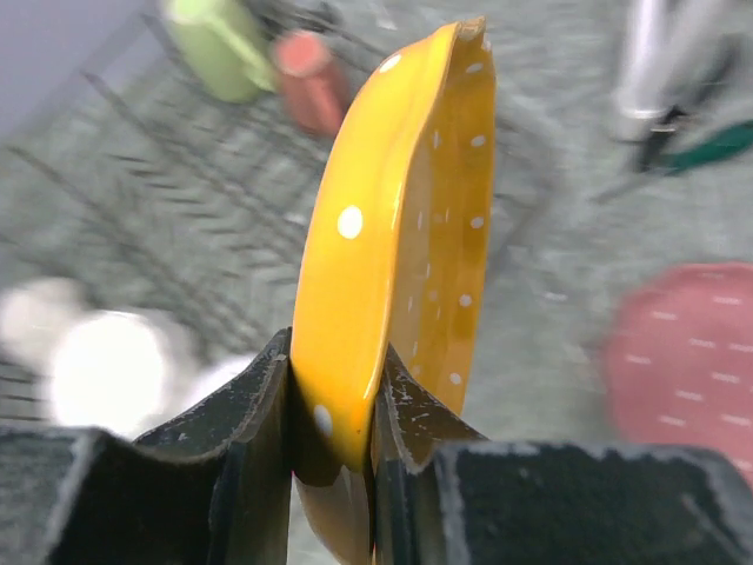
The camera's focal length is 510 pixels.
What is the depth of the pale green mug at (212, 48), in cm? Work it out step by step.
Real span ~ 8.0 cm
Edge pixels: (185, 61), (258, 28)
Span in the image = sqrt((258 - 185)**2 + (61 - 28)**2) = 80 px
Depth = focal length * real span / span in the image = 510 * 8.0 / 80 = 51.0 cm
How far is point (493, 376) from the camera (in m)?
0.43
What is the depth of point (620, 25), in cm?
52.1
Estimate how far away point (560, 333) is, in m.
0.44
